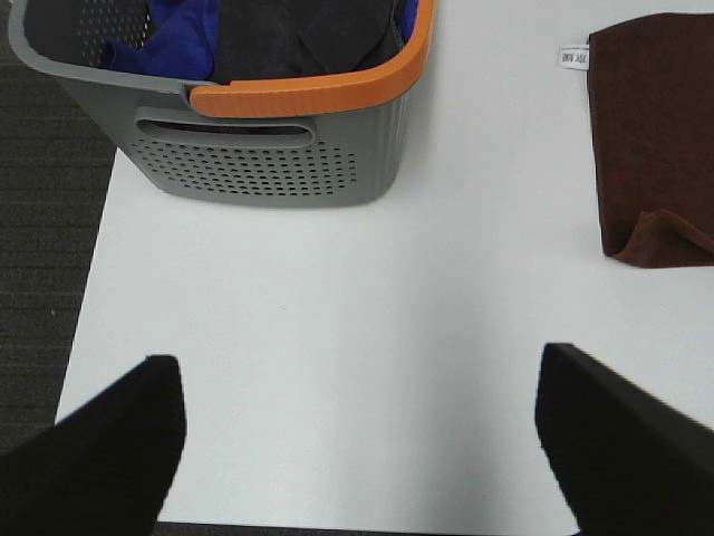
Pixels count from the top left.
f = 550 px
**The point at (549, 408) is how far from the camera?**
11 cm

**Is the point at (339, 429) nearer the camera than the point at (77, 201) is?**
yep

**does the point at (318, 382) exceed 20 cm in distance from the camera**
yep

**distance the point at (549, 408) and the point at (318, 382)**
35 cm

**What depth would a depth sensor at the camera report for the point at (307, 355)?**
45 cm

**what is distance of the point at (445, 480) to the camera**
41 cm

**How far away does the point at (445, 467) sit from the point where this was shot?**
42 cm

